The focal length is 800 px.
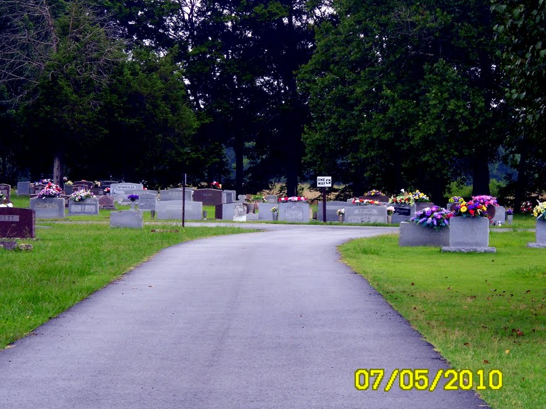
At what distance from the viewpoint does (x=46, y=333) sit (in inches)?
369

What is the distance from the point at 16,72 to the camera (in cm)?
5647

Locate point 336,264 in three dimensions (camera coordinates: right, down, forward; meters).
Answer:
(1.37, 1.31, 17.49)

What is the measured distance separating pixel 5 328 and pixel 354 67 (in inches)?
1542

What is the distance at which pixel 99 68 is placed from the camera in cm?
5440

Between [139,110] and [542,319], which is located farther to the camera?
[139,110]

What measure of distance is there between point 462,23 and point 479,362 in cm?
3616

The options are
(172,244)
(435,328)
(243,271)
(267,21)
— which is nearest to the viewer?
(435,328)

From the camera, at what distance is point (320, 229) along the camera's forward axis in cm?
3099

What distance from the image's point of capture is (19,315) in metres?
10.5

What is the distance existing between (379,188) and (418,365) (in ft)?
150

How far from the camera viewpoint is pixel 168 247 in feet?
70.8

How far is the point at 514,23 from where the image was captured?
32.3 feet

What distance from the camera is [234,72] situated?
6452 cm

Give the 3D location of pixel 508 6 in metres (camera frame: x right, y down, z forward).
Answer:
(2.97, -2.51, 10.14)

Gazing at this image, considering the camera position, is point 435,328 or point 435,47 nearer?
point 435,328

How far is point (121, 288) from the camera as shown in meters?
13.3

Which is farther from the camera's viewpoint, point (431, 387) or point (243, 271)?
point (243, 271)

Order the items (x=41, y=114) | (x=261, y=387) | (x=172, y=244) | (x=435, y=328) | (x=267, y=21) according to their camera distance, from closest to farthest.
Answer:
(x=261, y=387) < (x=435, y=328) < (x=172, y=244) < (x=41, y=114) < (x=267, y=21)

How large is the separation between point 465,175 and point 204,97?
897 inches

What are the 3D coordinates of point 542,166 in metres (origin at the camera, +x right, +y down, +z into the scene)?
(15.74, -2.25, 47.04)

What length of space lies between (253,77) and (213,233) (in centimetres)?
3807

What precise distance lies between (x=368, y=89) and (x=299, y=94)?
1896cm
